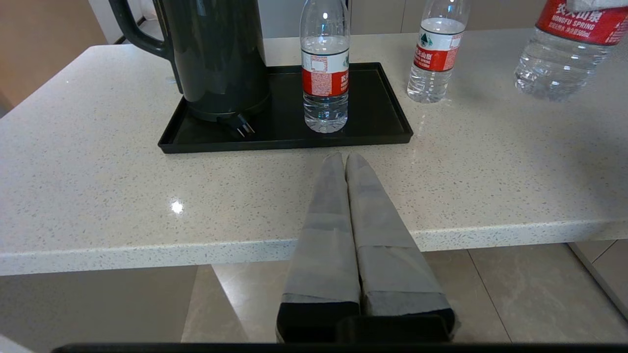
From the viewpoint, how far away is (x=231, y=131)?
0.46 metres

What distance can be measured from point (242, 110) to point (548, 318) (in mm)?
1181

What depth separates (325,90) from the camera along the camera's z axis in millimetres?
417

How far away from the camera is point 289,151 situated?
1.442 feet

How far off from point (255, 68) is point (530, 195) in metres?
0.39

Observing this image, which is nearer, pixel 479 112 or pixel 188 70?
pixel 188 70

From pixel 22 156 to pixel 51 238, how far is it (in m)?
0.19

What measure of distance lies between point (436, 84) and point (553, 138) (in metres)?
0.18

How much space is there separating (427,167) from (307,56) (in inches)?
8.30

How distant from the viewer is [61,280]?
579 millimetres

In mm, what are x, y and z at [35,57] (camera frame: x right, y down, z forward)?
(-1538, -687, 1740)

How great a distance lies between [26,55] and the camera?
168.0 centimetres

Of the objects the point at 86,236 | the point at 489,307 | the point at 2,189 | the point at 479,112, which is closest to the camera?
the point at 86,236

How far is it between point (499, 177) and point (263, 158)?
1.005 feet

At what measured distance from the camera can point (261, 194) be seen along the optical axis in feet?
1.25

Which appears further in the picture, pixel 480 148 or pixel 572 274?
pixel 572 274

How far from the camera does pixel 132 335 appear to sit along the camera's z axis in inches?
31.14

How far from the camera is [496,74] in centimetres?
60.0

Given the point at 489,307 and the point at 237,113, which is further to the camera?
the point at 489,307

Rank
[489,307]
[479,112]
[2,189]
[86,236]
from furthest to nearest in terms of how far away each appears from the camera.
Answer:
[489,307] → [479,112] → [2,189] → [86,236]

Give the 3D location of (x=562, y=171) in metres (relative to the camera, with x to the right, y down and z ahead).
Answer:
(0.322, -0.012, 0.404)

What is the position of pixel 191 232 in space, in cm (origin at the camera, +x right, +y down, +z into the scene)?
(-13.1, 5.4, 33.9)

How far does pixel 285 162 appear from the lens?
422mm
